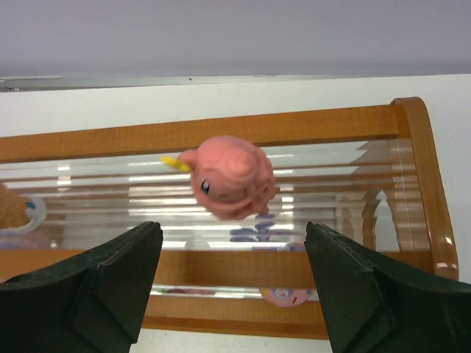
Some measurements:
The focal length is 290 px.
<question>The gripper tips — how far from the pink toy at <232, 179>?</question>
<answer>4.3 centimeters</answer>
